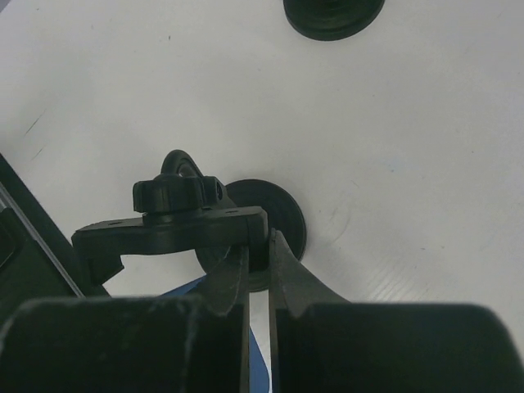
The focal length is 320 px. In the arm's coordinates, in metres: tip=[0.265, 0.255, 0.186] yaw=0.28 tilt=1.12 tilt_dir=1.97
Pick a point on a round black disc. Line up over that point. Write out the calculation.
Round black disc: at (319, 20)
Going straight down, the gripper lands at: (260, 238)
Error right in the image ≈ 0.026 m
Error up in the image ≈ 0.251 m
Image right, in the arm's axes = (cos(yaw), sin(yaw)) = (cos(0.28), sin(0.28)) = (0.961, 0.276)
Image up, in the arm's axes = (-sin(yaw), cos(yaw)) = (-0.276, 0.961)
Move = error right · image right + error up · image up = 0.026 · (0.961, 0.276) + 0.251 · (-0.276, 0.961) = (-0.044, 0.248) m
Goal = tip + move = (0.265, 0.255) + (-0.044, 0.248) = (0.221, 0.503) m
Distance to move = √((-0.044)² + 0.248²) = 0.252 m
Lined up before the move (within 0.02 m)? 0.252 ≥ 0.02, so no
